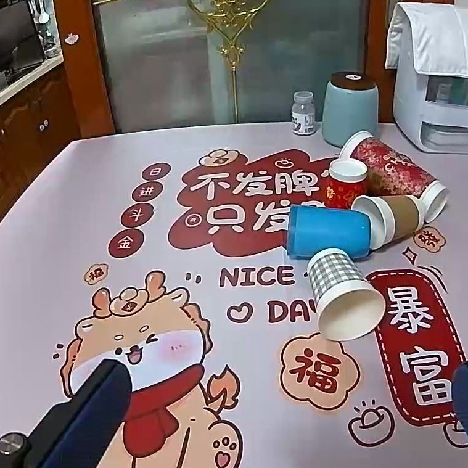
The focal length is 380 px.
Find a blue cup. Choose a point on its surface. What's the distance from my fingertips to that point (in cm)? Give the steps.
Where the fingertips would meet: pixel (287, 355), depth ~ 13.1 cm
Blue cup: pixel (330, 233), depth ~ 45.5 cm
Ahead = object depth - fingertip depth = 45.5 - 13.1 = 32.4 cm
Right of the fingertips ~ 5.2 cm
Down from the fingertips ~ -6.2 cm
Distance = sqrt(ahead**2 + right**2 + down**2) = sqrt(32.4**2 + 5.2**2 + (-6.2)**2) = 33.4 cm
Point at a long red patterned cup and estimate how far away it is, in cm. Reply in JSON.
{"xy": [398, 174], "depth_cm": 53.6}
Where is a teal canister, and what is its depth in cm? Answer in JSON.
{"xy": [350, 108], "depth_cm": 66.5}
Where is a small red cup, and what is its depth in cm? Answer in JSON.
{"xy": [347, 185], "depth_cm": 51.3}
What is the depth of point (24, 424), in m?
0.308
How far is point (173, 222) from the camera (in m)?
0.556
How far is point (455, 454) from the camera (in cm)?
30.0
